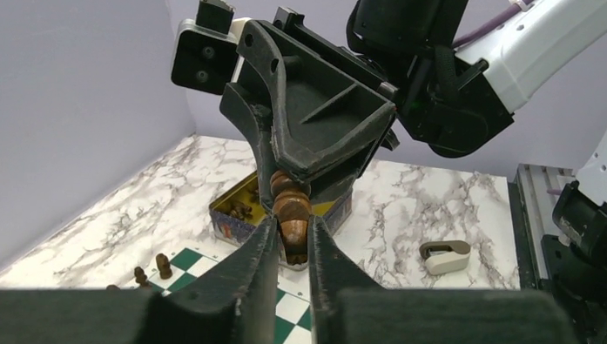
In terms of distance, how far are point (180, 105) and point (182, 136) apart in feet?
0.24

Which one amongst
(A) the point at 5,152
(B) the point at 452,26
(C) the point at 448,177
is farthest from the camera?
(C) the point at 448,177

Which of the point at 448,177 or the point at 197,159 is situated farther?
the point at 197,159

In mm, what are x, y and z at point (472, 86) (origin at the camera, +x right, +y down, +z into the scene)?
(127, -64, 280)

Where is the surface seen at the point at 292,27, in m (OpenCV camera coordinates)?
(-0.007, -0.088, 0.230)

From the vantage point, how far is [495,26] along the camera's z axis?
298mm

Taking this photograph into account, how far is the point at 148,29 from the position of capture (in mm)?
788

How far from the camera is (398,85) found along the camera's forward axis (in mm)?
294

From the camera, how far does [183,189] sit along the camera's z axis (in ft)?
2.38

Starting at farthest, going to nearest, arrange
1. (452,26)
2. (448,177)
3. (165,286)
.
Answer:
1. (448,177)
2. (165,286)
3. (452,26)

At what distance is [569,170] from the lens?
2.304 feet

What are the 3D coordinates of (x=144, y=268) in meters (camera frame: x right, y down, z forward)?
(-0.231, 0.140, 0.548)

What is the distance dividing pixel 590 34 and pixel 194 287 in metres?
0.34

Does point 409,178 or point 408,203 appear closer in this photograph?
point 408,203

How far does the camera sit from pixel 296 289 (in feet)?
1.64

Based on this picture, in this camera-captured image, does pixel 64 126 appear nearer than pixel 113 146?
Yes

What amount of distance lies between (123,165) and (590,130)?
2.911 feet

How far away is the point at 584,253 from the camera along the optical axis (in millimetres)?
401

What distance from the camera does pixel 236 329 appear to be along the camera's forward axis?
60mm

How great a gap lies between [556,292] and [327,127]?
17.66 inches

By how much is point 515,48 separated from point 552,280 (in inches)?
13.81

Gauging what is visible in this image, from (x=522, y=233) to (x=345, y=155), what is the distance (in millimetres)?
523

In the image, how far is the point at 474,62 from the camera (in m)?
0.29
